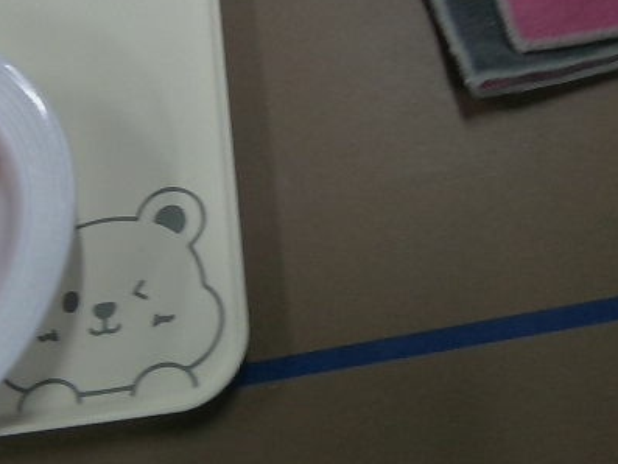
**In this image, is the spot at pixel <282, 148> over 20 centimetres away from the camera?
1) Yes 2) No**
1

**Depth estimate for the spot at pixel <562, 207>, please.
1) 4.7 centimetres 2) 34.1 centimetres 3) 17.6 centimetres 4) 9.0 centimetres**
2

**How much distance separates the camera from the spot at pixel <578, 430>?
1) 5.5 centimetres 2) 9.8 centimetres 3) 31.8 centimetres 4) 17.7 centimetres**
3

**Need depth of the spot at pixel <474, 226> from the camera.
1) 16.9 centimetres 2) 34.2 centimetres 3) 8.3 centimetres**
2

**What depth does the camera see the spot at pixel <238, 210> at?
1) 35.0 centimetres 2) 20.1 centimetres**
1

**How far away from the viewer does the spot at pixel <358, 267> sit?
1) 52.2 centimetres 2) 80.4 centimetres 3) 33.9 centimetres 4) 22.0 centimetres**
3

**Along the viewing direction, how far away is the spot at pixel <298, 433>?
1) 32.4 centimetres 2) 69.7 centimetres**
1

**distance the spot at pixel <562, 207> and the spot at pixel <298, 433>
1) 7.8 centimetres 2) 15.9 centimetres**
2

